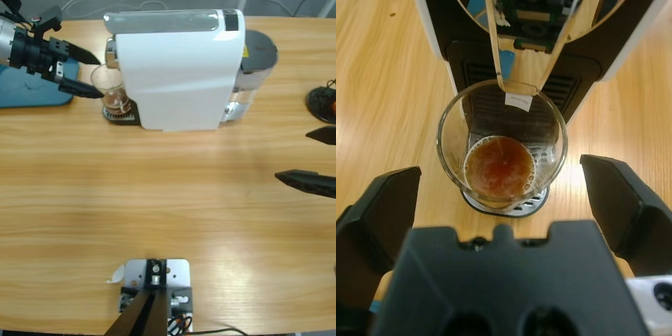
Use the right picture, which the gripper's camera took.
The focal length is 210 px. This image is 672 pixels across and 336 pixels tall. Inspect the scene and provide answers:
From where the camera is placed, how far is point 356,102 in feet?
0.79

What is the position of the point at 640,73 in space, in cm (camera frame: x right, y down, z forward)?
(17.3, -12.0, 27.2)

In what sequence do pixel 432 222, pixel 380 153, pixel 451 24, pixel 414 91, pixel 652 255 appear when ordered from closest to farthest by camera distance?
pixel 652 255, pixel 451 24, pixel 432 222, pixel 380 153, pixel 414 91

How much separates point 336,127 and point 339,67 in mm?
84

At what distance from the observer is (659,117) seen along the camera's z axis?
0.25 m

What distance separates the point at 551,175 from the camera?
117mm

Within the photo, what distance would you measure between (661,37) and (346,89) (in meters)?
0.41

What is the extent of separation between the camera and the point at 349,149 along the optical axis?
0.22 metres

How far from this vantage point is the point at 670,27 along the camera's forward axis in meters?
0.30

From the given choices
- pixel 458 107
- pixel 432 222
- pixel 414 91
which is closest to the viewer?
pixel 458 107

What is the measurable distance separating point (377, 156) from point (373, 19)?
0.20m

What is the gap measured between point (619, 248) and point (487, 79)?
115 millimetres

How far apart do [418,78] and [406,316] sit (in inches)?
10.57

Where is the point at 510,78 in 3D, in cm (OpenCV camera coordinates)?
(0.3, -3.7, 9.0)

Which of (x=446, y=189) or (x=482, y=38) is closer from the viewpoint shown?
(x=482, y=38)

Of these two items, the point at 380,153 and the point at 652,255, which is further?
the point at 380,153

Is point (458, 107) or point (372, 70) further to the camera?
point (372, 70)

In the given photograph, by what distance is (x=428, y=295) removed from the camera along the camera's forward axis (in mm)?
42

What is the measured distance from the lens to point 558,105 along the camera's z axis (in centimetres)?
14.8

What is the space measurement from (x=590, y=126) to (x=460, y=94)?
0.581ft

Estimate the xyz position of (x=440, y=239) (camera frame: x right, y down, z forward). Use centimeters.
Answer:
(-1.7, 1.9, 5.4)

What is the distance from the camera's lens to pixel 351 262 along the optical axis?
6.6 centimetres

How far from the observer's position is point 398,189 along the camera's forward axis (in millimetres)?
93
